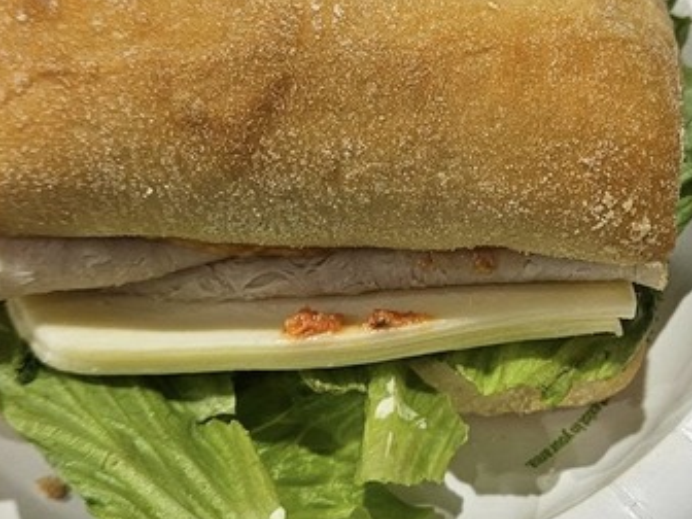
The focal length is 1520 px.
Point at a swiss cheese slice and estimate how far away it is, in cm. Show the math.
Position in the image: (305, 324)
Opposite edges: (27, 336), (633, 312)
Span in the image = sqrt((633 - 27)**2 + (336 - 312)**2) = 606 px
Physical span ~ 11.8 cm
Distance = focal length * physical span / span in the image = 1520 * 11.8 / 606 = 29.6 cm
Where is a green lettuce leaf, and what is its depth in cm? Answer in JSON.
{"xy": [147, 468], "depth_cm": 28.3}
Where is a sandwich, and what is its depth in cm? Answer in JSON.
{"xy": [285, 171], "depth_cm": 27.3}
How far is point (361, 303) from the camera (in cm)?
29.9
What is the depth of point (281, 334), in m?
0.295
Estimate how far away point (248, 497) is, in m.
0.275
